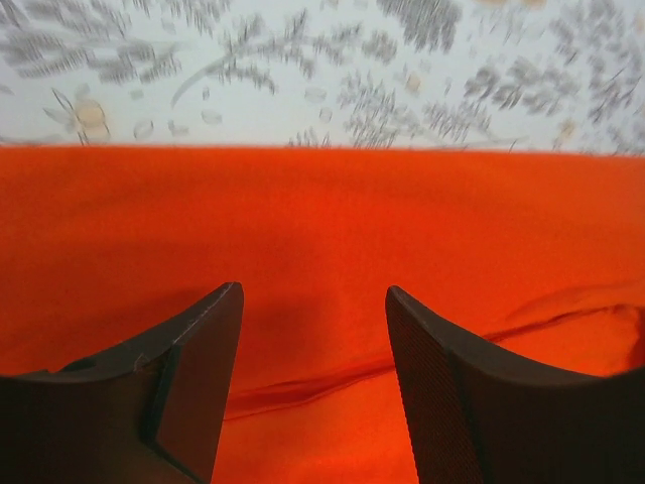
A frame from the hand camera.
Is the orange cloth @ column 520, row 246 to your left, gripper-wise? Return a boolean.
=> false
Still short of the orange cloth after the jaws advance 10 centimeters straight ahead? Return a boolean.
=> false
